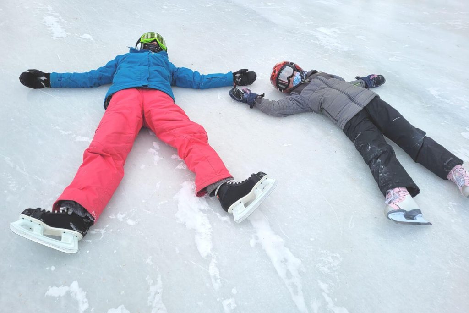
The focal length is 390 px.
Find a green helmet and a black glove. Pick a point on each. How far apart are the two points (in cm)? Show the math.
Green helmet: at (150, 39), depth ~ 214.6 cm
Black glove: at (245, 96), depth ~ 201.3 cm
Offset in the image plane ~ 62.3 cm
Depth offset = 214.6 - 201.3 = 13.3 cm
Distance = sqrt(offset in the image plane**2 + depth offset**2) = sqrt(62.3**2 + 13.3**2) = 63.7 cm
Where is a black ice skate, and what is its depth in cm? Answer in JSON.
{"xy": [53, 228], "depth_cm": 132.2}
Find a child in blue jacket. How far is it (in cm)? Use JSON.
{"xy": [121, 131], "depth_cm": 160.8}
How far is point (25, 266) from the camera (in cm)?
132.2
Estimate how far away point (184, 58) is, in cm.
239.7
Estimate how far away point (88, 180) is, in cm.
142.1
